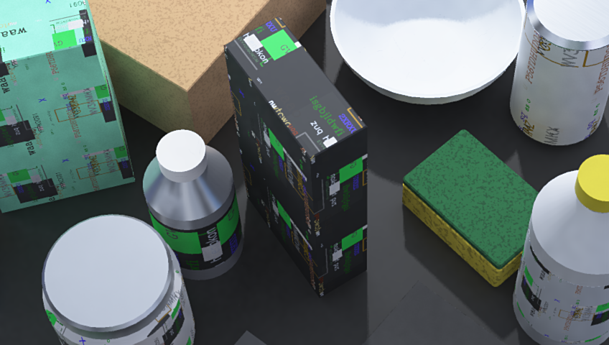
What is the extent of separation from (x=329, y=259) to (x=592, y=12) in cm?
23.0

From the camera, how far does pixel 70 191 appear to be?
91.4 centimetres

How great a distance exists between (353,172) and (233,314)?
0.535 feet

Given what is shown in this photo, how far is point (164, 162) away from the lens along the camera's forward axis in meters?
0.791

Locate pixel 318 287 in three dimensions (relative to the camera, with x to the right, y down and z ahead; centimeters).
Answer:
(0.9, 7.5, 85.9)

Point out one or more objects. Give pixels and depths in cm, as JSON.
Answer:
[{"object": "jar", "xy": [115, 286], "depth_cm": 77.4}, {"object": "sponge", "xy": [472, 205], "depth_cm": 86.7}]

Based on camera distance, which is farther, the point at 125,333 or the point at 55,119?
the point at 55,119

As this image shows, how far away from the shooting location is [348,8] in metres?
0.961

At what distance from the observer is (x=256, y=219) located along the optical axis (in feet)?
2.971

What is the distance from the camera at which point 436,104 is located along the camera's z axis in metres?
0.948

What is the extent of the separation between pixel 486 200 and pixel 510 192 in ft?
0.058

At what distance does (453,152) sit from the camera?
0.888m

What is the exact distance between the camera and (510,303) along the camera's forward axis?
0.865m

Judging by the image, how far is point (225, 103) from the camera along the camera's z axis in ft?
3.051

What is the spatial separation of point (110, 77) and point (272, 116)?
22.5cm

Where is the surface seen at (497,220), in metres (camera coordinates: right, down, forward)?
(0.127, 0.031, 0.860)

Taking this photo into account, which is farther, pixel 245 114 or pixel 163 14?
pixel 163 14

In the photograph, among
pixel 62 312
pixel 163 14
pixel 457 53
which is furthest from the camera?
pixel 457 53
